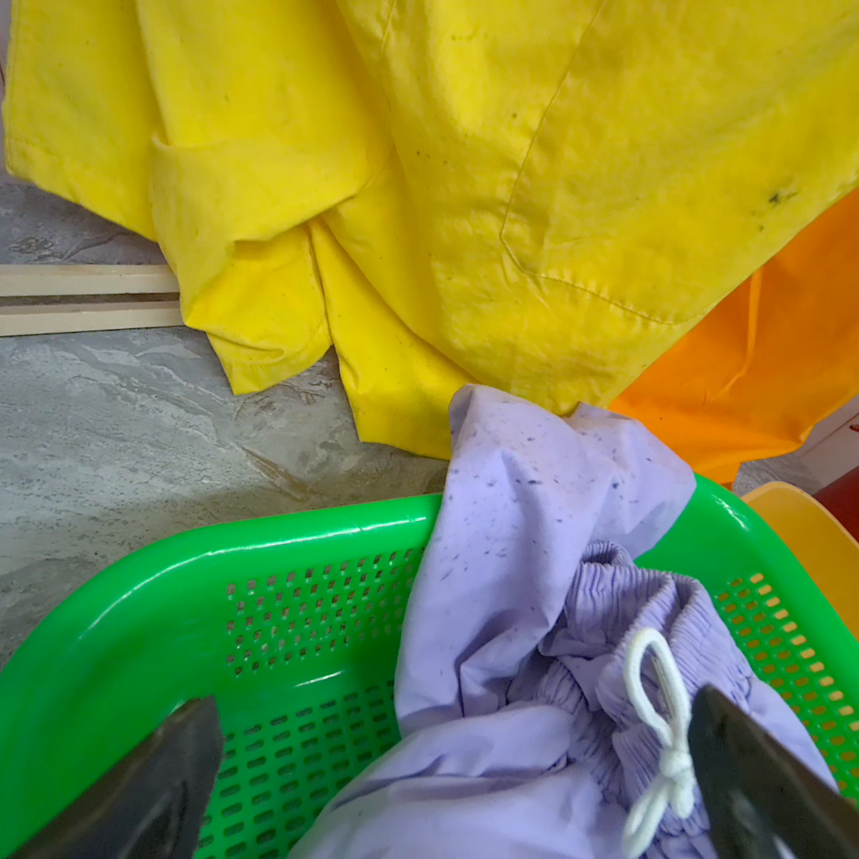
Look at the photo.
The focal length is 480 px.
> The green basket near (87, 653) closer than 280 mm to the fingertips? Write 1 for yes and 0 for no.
1
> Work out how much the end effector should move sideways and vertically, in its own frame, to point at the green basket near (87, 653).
left 109 mm and down 31 mm
